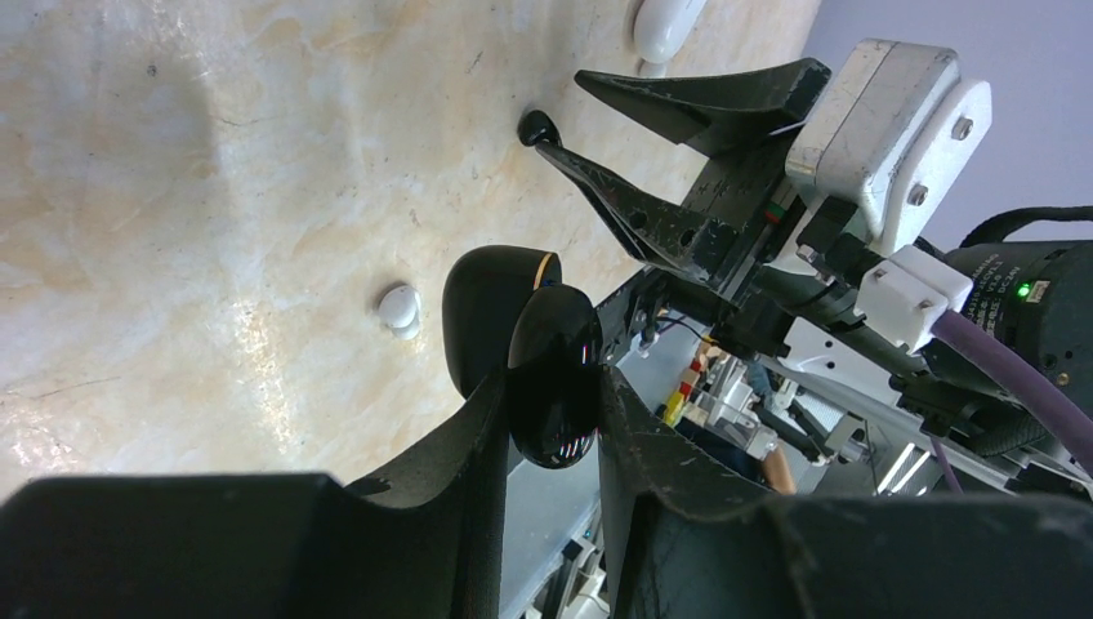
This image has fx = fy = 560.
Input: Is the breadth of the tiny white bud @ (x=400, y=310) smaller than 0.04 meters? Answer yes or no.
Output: Yes.
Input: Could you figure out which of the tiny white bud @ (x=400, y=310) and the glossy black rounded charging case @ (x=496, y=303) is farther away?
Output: The tiny white bud.
